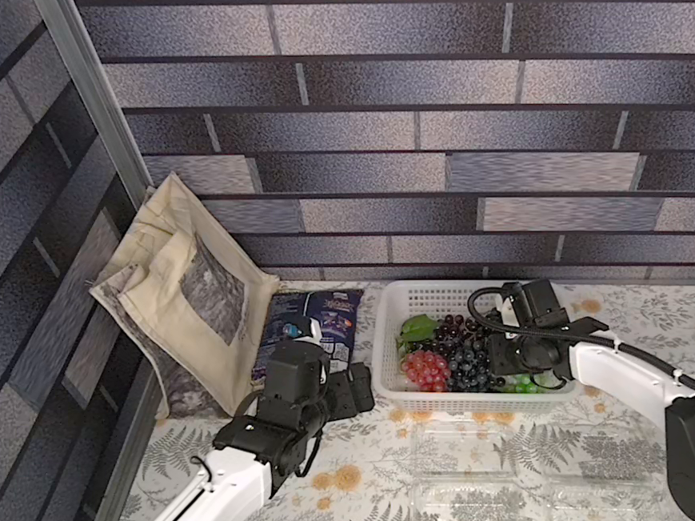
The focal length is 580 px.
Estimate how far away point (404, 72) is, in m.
0.94
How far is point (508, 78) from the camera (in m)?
0.95
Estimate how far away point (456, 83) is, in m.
0.95
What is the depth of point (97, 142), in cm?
96.8
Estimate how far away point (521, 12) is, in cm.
87.0
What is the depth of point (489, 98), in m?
0.97
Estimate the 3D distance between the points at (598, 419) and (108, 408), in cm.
85.4
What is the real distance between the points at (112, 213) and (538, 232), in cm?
79.0
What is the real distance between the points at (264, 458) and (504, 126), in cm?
71.4
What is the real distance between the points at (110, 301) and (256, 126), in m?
0.38
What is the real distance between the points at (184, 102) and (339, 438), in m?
0.62
